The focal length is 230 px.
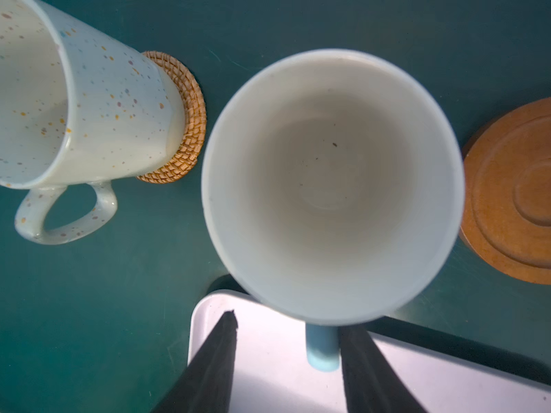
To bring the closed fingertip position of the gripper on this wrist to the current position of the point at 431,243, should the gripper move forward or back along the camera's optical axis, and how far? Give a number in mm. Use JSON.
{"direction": "back", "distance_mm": 24}

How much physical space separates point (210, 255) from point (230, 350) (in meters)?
0.138

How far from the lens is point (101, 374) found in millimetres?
289

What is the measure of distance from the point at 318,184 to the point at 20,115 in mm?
195

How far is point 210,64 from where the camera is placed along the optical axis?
7.39 inches

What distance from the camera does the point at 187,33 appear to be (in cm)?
18.8

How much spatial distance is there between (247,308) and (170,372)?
0.401ft

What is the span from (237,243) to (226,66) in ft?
0.518

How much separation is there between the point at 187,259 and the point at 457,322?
0.230 meters

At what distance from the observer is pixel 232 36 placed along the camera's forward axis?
17.9 centimetres

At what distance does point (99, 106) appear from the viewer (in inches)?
4.49

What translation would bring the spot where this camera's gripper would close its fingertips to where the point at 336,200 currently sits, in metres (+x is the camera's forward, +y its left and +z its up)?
(0.068, -0.042, 0.049)

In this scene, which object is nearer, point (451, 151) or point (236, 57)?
point (451, 151)

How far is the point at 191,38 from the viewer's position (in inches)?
7.39

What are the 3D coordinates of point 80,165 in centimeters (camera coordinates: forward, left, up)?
(12.3, 10.2, 2.0)

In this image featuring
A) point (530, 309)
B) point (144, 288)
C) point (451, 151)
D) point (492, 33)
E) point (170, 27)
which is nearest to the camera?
point (451, 151)

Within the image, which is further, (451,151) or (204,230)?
(204,230)

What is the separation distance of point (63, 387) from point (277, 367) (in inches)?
11.35

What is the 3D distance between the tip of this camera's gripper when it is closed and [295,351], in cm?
14.0

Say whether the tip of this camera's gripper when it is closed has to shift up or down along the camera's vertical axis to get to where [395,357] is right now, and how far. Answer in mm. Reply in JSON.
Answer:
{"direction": "down", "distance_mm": 69}

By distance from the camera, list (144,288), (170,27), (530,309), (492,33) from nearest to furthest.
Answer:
1. (492,33)
2. (530,309)
3. (170,27)
4. (144,288)

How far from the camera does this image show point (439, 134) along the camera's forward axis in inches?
2.66

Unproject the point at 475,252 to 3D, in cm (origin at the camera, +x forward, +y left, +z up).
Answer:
(15.7, -13.8, -3.0)

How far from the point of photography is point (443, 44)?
0.471ft

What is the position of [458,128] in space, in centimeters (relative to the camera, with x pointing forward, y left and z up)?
(15.1, -12.6, 5.0)

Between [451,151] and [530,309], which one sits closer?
[451,151]

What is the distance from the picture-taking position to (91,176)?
141 mm
